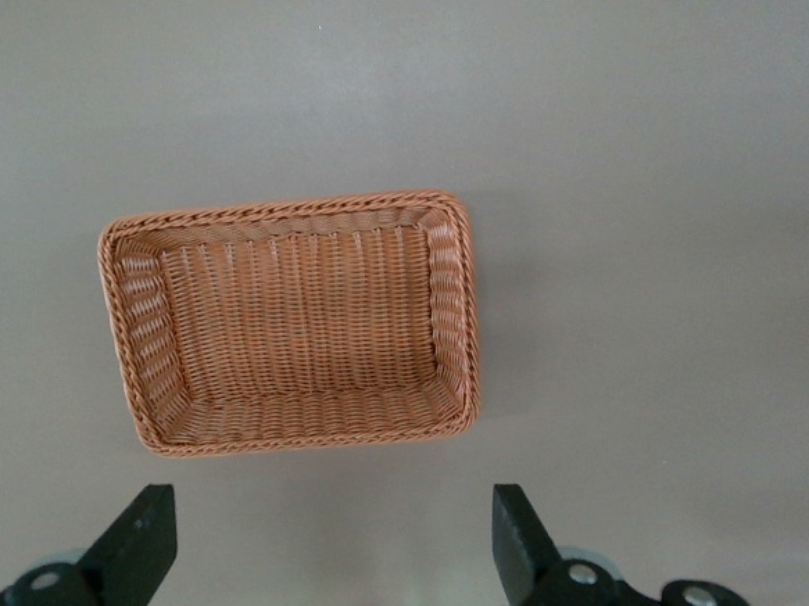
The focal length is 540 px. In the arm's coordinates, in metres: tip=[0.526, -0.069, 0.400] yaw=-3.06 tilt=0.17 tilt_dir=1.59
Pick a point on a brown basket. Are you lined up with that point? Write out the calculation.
Brown basket: at (279, 325)
Spot straight below the gripper: (362, 255)
Error right in the image ≈ -0.089 m
Error up in the image ≈ -0.072 m
Image right, in the arm's axes = (cos(yaw), sin(yaw)) = (cos(-3.06), sin(-3.06)) = (-0.997, -0.082)
Image up, in the arm's axes = (-sin(yaw), cos(yaw)) = (0.082, -0.997)
Move = error right × image right + error up × image up = -0.089 × (-0.997, -0.082) + (-0.072) × (0.082, -0.997) = (0.083, 0.079) m
Goal = tip + move = (0.526, -0.069) + (0.083, 0.079) = (0.609, 0.010) m
Distance to move = √(0.083² + 0.079²) = 0.115 m
Lined up (within 0.02 m)? 0.115 ≥ 0.02, so no
